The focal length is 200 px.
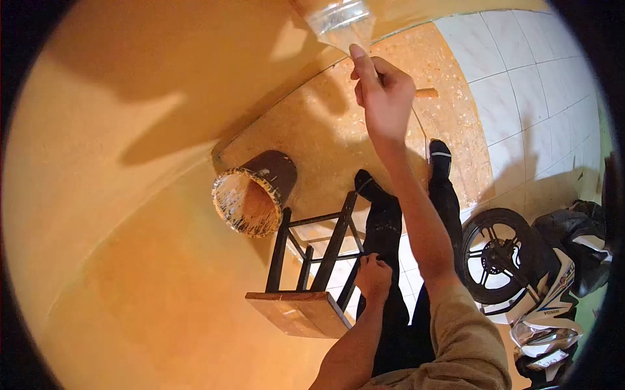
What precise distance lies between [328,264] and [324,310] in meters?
0.149

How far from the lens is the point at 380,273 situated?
1.480 ft

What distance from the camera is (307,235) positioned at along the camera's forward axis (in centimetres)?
112.0

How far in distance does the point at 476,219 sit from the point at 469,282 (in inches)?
13.58

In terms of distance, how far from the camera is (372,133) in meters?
0.208

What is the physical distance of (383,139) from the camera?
8.20 inches

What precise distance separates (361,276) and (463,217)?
730 mm

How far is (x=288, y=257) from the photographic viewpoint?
121.0 centimetres

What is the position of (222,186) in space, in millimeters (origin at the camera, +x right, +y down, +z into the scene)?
(-351, -64, 732)

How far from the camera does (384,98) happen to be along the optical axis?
7.06 inches

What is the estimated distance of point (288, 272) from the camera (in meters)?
1.174

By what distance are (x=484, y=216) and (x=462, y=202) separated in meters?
0.242

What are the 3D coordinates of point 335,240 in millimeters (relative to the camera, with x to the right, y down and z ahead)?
(83, 137, 709)

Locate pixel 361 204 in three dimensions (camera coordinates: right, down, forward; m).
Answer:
(0.230, 0.008, 0.921)

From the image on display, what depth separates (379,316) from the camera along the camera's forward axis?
346 millimetres

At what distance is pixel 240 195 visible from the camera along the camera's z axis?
2.781 ft
